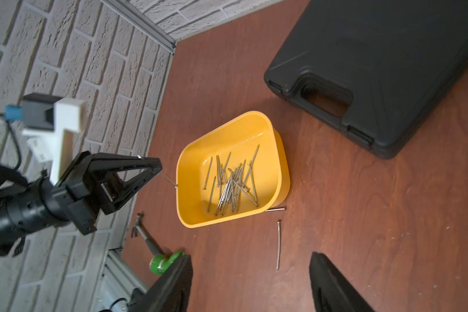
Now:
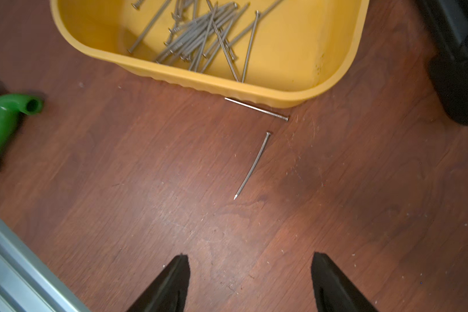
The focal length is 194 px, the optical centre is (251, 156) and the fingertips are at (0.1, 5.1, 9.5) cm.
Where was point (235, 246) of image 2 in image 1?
[290, 304]
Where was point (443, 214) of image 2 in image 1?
[422, 226]
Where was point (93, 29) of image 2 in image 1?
[192, 211]
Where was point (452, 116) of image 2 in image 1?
[379, 157]
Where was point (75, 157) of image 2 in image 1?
[201, 275]
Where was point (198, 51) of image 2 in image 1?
[232, 196]
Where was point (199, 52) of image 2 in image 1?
[233, 196]
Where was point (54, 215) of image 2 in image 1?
out of view
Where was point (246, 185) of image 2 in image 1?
[280, 259]
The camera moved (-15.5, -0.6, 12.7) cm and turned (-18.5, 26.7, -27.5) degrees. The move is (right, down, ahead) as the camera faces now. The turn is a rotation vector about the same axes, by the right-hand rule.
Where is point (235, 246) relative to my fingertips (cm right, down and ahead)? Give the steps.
In image 1: (290, 304)
Lens distortion: small
Corrected for the turn = (290, 304) rotated by (18.5, -26.7, 27.5) degrees = (148, 212)
Disparity in x = 148 - 235 = -87 px
Pixels from centre = 148 - 251 = -103 px
Depth = (focal length * move right - pixels from centre * move ahead) / disparity = (194 * (-15.5) - (-103) * 12.7) / (-87) = (-3007 - (-1308.1)) / (-87) = -1698.9 / (-87) = 19.5 cm
Right of the camera ≈ -1.6 cm
Down from the camera ≈ 8.5 cm
From the fingertips = (right, down, depth) - fingertips = (-1.6, 8.5, 19.5) - (0.1, 5.1, 9.5) = (-1.7, 3.4, 10.0) cm
Is that point where the fingertips would close? no
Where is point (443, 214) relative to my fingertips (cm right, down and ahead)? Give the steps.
In image 1: (422, 226)
Lens distortion: small
Corrected for the turn = (422, 226) rotated by (18.5, -26.7, 27.5) degrees = (274, 188)
Disparity in x = 274 - 443 = -169 px
Pixels from centre = 274 - 251 = 23 px
Depth = (focal length * move right - pixels from centre * move ahead) / disparity = (194 * (-15.5) - 23 * 12.7) / (-169) = (-3007 - 292.1) / (-169) = -3299.1 / (-169) = 19.5 cm
Right of the camera ≈ 19.4 cm
Down from the camera ≈ 5.5 cm
From the fingertips = (right, down, depth) - fingertips = (19.4, 5.5, 19.5) - (0.1, 5.1, 9.5) = (19.3, 0.4, 10.0) cm
Is that point where the fingertips would close? no
